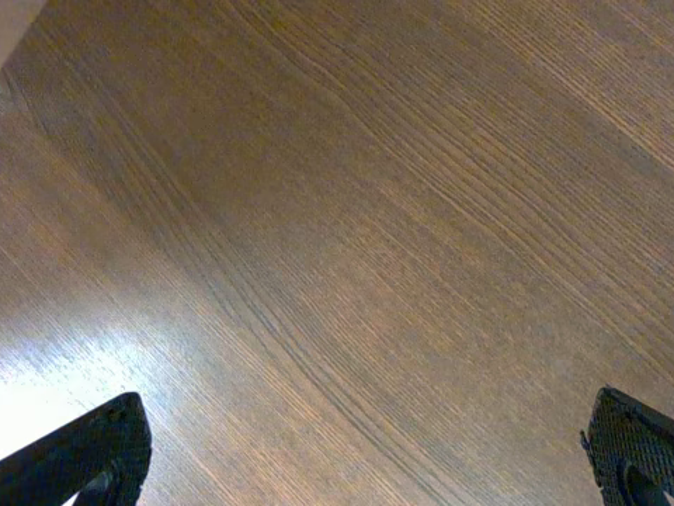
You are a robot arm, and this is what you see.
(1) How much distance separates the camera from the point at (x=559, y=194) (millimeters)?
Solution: Estimated at 290 mm.
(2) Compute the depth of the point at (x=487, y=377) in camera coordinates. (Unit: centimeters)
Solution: Estimated at 29.9 cm.
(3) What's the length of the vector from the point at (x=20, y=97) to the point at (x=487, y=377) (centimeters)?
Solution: ~44.7 cm
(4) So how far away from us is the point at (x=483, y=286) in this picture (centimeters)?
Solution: Estimated at 30.2 cm.
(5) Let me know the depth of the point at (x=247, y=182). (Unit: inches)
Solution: Estimated at 13.9 in.
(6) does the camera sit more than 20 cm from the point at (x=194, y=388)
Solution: yes
